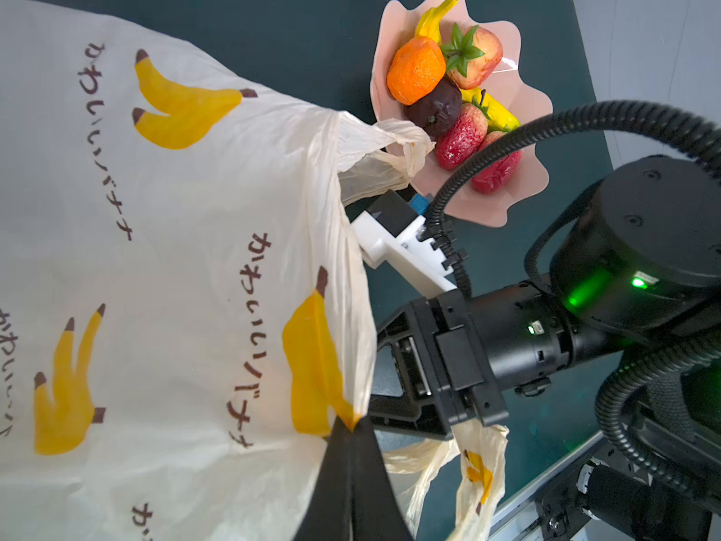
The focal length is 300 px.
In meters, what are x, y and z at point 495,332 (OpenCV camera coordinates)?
(0.075, 0.033, 0.173)

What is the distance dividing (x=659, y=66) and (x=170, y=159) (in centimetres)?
75.5

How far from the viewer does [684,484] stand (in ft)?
0.529

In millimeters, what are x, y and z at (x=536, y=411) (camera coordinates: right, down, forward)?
(241, 181, 426)

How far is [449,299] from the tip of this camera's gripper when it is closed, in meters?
0.103

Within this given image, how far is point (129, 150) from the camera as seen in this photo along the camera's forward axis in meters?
0.137

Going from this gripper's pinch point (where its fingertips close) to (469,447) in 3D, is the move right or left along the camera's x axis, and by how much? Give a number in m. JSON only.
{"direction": "right", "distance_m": 0.068}

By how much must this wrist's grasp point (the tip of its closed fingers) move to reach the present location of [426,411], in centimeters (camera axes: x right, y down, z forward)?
(3.9, 2.1, 7.1)

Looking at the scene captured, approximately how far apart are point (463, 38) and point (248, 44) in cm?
22.9

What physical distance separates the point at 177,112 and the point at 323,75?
0.248 m

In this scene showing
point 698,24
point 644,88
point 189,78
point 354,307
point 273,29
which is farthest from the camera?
point 644,88

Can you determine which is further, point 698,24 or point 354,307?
point 698,24

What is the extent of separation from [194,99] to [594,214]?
0.608ft

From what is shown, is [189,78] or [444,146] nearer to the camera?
[189,78]

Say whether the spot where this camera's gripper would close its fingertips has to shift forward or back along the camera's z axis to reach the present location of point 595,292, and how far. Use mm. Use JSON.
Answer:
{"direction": "forward", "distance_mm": 47}

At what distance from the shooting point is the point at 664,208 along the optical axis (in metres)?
0.133

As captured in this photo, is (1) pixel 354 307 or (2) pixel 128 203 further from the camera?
(2) pixel 128 203

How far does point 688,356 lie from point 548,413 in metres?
0.360

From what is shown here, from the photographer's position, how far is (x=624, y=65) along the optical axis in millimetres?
556

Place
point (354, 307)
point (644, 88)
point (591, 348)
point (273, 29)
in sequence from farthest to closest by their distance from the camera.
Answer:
point (644, 88) → point (273, 29) → point (591, 348) → point (354, 307)

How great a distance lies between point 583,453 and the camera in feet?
1.495

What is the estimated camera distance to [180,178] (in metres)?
0.131

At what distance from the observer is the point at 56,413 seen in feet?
0.467

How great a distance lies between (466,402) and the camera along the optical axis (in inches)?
6.28

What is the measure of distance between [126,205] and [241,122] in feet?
0.228

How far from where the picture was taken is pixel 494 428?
0.544ft

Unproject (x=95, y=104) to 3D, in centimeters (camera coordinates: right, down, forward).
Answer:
(-12.6, -7.4, 13.9)
